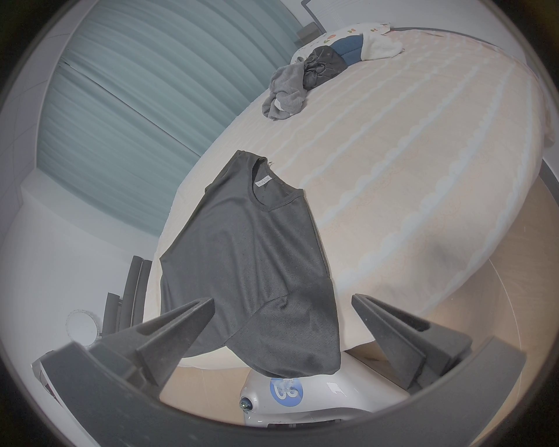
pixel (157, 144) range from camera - 1.22 metres
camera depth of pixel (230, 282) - 0.24 metres
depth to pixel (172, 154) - 1.37 metres
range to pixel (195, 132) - 1.28 metres
